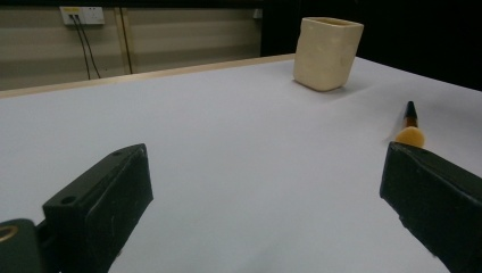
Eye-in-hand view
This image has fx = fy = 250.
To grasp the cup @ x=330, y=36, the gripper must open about 9.9cm.
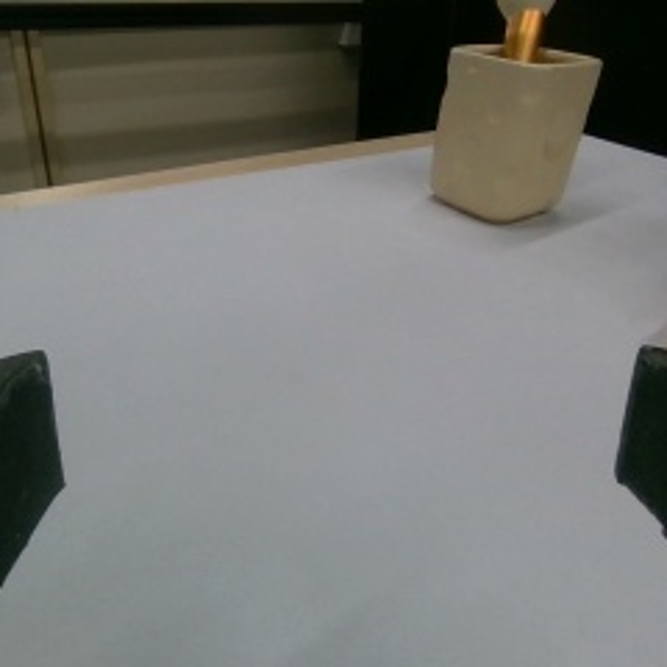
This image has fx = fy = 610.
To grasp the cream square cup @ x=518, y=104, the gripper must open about 9.6cm.
